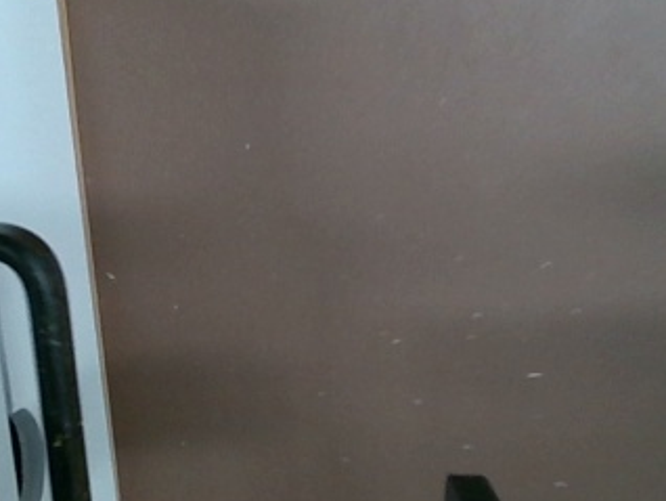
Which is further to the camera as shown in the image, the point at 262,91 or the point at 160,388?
the point at 160,388

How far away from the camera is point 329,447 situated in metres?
0.379

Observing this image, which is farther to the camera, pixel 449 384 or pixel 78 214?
pixel 449 384

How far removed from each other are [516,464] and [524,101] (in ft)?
0.538

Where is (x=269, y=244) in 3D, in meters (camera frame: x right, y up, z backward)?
(-0.029, 0.003, -0.360)

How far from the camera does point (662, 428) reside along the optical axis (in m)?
0.382

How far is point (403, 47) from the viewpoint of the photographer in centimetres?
34.5

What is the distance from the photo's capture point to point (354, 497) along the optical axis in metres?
0.385

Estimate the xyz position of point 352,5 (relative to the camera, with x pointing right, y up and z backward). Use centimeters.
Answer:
(0.8, 10.4, -34.1)

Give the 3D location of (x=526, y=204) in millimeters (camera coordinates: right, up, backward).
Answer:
(83, 20, -360)

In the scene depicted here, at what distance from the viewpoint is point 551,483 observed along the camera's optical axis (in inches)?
15.20

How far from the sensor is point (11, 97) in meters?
0.265

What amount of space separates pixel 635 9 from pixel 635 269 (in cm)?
11.1

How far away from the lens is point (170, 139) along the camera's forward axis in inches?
13.72

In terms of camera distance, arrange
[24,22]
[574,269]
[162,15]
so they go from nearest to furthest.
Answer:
1. [24,22]
2. [162,15]
3. [574,269]

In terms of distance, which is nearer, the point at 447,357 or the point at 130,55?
the point at 130,55

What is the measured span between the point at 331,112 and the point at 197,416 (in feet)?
0.496

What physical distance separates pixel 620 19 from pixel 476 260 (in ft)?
0.385

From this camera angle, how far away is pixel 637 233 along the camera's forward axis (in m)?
0.364

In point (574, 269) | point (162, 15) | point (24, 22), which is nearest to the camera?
point (24, 22)

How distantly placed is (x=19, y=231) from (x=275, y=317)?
0.598 feet

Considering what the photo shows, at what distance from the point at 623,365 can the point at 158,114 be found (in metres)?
0.234

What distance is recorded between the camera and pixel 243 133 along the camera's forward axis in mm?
349
